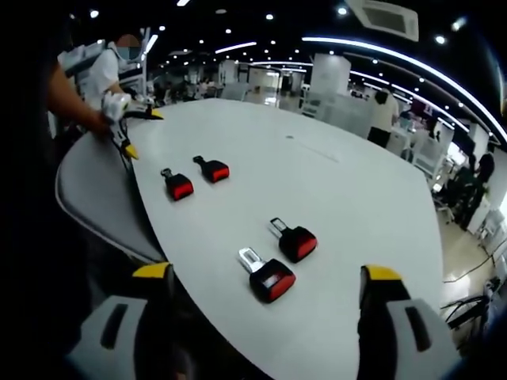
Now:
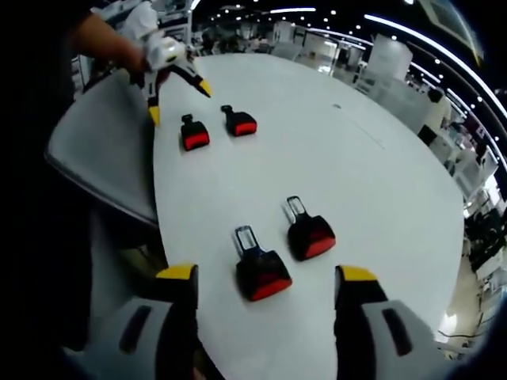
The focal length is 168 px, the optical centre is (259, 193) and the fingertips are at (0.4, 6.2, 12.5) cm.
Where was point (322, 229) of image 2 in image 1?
[304, 235]
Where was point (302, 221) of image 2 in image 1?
[286, 234]
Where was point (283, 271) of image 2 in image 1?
[286, 272]
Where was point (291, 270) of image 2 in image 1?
[292, 270]
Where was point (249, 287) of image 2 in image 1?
[264, 293]
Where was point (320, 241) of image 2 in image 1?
[305, 244]
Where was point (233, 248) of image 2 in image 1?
[239, 265]
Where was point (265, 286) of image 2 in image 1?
[276, 288]
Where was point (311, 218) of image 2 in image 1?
[293, 230]
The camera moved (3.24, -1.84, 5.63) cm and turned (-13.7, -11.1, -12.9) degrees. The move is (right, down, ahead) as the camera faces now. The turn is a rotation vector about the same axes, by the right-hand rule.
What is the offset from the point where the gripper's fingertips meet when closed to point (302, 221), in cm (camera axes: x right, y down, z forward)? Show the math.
In image 1: (286, 234)
Lens distortion: too large to triangulate
Depth by eye ≈ 19.7 cm
Right of the camera ≈ 5.2 cm
Down from the camera ≈ 3.4 cm
Offset = (right, down, depth) - fingertips = (5.2, 3.4, 19.7) - (0.4, 6.2, 12.5) = (4.8, -2.8, 7.2) cm
Is that point where the fingertips would close? no
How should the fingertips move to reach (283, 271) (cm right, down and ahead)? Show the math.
In image 1: (286, 272)
Lens distortion: small
With the camera's turn undone = (286, 272) rotated by (13.7, 11.1, 12.9) degrees = (303, 237)
Parallax in y = 237 - 271 = -34 px
Pixels from centre = 237 - 193 = 44 px
Depth = (focal length × move down - pixels from centre × move ahead) / parallax = (168 × (-1.84) - 44 × 5.63) / (-34) = (-309.12 - 247.72) / (-34) = -556.84 / (-34) = 16.4 cm
Right of the camera ≈ 2.5 cm
Down from the camera ≈ 8.3 cm
Offset = (right, down, depth) - fingertips = (2.5, 8.3, 16.4) - (0.4, 6.2, 12.5) = (2.1, 2.1, 3.9) cm
Is that point where the fingertips would close? no
